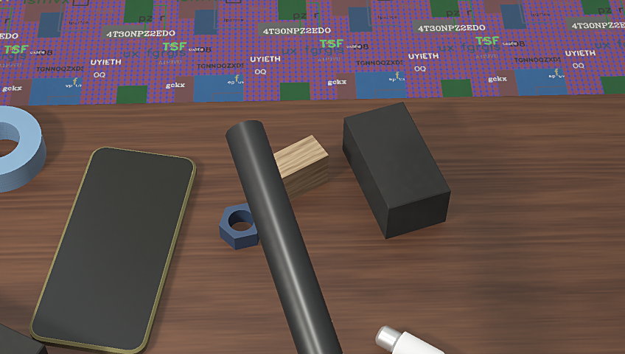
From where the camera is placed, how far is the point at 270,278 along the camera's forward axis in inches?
28.52

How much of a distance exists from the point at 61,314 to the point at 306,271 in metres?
0.197

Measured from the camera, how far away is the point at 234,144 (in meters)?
0.612

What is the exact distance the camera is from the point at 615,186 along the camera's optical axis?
772 mm

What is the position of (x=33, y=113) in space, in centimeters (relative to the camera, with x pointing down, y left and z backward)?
(-4.6, 19.9, -80.6)

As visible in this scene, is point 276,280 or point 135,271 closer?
point 276,280

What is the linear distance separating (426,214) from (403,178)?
0.029 meters

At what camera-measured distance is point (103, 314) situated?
698 mm

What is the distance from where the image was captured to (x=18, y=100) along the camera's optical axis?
1.938m

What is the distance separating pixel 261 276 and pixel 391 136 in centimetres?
12.7

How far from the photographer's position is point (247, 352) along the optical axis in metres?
0.692

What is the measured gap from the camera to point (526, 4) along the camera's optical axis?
209.2 cm

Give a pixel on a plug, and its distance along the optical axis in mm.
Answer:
(403, 342), 678 mm

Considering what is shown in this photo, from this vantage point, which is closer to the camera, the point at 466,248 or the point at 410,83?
the point at 466,248

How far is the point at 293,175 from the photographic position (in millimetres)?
740

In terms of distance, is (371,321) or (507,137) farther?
(507,137)

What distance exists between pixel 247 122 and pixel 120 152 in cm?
18.8

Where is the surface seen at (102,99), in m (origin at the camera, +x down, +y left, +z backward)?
(-0.134, 0.362, -1.942)

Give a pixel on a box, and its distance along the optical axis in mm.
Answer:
(395, 170), 732 mm
